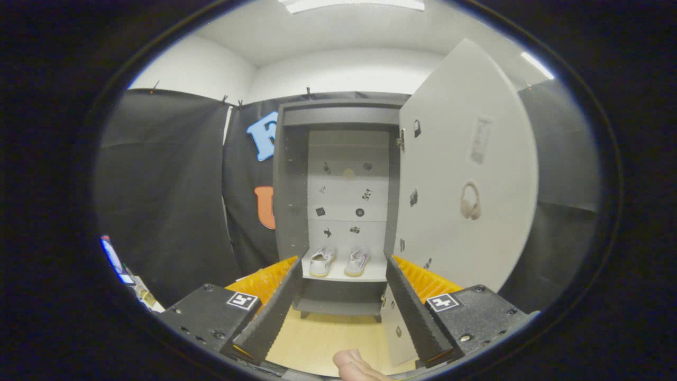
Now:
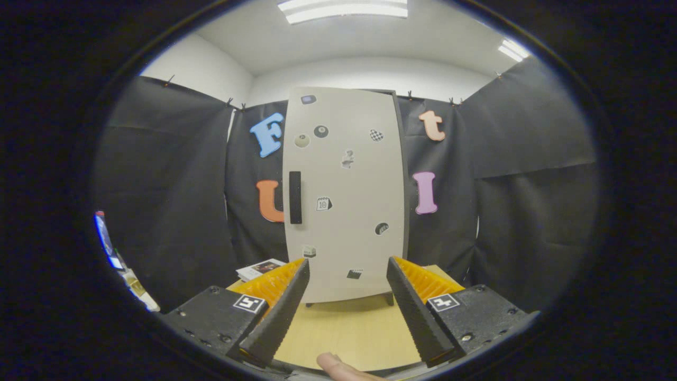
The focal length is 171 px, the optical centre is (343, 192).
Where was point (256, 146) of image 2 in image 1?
[254, 148]
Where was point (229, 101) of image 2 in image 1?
[224, 99]
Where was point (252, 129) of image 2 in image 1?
[248, 129]
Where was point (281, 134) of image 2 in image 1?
[275, 137]
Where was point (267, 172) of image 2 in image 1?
[265, 177]
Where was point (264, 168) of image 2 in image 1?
[262, 172]
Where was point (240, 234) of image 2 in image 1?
[240, 239]
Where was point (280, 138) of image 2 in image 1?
[274, 142]
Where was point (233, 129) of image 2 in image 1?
[229, 129]
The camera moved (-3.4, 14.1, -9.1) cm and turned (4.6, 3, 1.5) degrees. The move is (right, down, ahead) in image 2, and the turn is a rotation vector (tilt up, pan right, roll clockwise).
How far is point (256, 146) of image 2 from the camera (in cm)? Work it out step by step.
Match in image 1: (254, 148)
Lens distortion: too large to triangulate
Estimated depth ≈ 108.8 cm
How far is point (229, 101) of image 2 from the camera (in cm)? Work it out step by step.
Match in image 1: (224, 99)
Lens distortion: too large to triangulate
Estimated depth ≈ 96.7 cm
